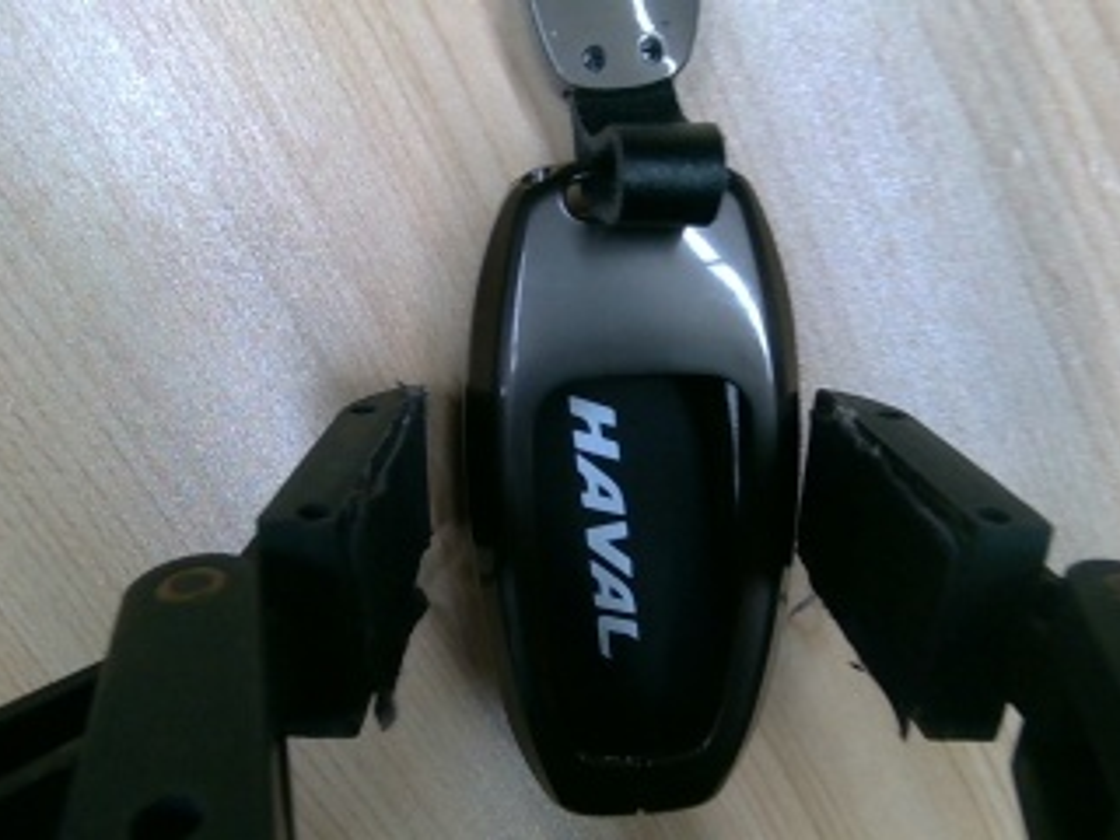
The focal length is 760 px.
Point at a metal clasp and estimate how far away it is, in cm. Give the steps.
Pixel: (610, 36)
Edge pixels: (544, 45), (691, 45)
Apparent size = 691 − 544 = 147 px
True size ≈ 2.0 cm
Distance from the camera = focal length × true size / apparent size = 760 × 2.0 / 147 = 10.3 cm
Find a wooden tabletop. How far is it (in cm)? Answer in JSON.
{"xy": [78, 225], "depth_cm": 10.6}
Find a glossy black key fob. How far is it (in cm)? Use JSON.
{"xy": [621, 509], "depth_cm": 10.0}
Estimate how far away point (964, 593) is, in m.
0.068
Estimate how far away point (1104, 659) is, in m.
0.056
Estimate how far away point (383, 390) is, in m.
0.115
